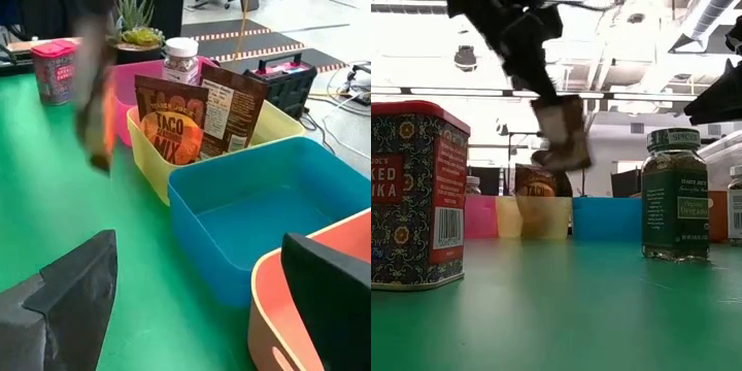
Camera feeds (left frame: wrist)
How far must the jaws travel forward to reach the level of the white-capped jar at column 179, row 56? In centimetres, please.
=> I'd say 39.4 cm.
